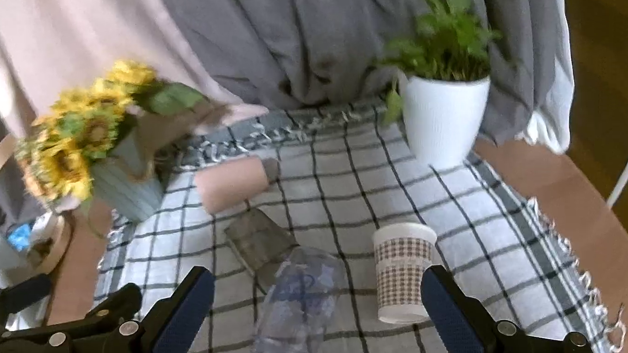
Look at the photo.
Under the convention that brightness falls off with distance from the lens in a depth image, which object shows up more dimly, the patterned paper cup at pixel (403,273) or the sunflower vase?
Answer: the sunflower vase
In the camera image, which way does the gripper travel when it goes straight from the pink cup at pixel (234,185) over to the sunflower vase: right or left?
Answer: left
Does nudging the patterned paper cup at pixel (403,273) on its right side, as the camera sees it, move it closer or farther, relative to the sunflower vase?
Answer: closer
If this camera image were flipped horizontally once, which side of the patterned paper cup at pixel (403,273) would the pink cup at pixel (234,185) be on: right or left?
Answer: right
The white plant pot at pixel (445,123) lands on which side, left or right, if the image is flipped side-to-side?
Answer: left
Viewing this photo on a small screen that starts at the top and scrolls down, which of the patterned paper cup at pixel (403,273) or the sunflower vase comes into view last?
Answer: the patterned paper cup
